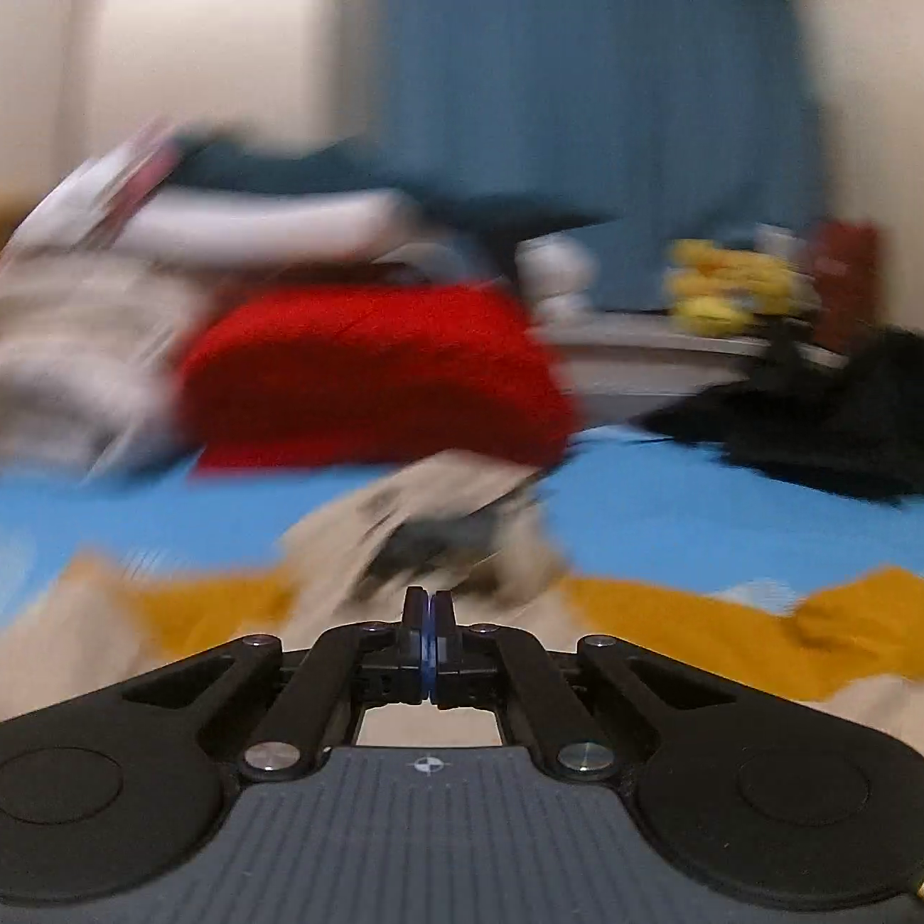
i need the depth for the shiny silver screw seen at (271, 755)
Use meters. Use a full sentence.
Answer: The camera is separated from the shiny silver screw seen at (271, 755) by 0.056 m.
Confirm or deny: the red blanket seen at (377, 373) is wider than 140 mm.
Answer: yes
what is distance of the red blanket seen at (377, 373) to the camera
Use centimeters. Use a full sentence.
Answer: The z-distance from the camera to the red blanket seen at (377, 373) is 67.1 cm.
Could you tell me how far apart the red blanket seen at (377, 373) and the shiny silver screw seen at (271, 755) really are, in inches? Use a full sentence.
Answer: The actual distance between the red blanket seen at (377, 373) and the shiny silver screw seen at (271, 755) is close to 25.1 in.
